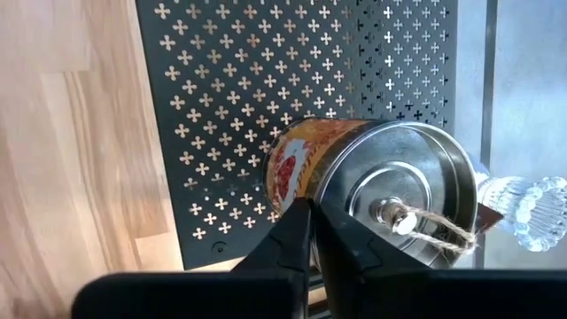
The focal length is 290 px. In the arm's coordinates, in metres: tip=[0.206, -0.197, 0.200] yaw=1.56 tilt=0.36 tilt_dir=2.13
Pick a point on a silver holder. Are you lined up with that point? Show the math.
Silver holder: at (372, 181)
Spot straight below the gripper: (290, 188)
Gap right in the picture ≈ 0.025 m
Gap up in the picture ≈ 0.009 m
Picture right, in the arm's axes = (cos(yaw), sin(yaw)) = (cos(1.56), sin(1.56)) = (0.011, 1.000)
Picture up, in the arm's axes = (-sin(yaw), cos(yaw)) = (-1.000, 0.011)
Move = gap right × picture right + gap up × picture up = 0.025 × (0.011, 1.000) + 0.009 × (-1.000, 0.011) = (-0.009, 0.025) m
Target = tip + move = (0.206, -0.197) + (-0.009, 0.025) = (0.197, -0.172) m
Distance to move = √((-0.009)² + 0.025²) = 0.027 m
Lined up (within 0.02 m)? 0.027 ≥ 0.02, so no
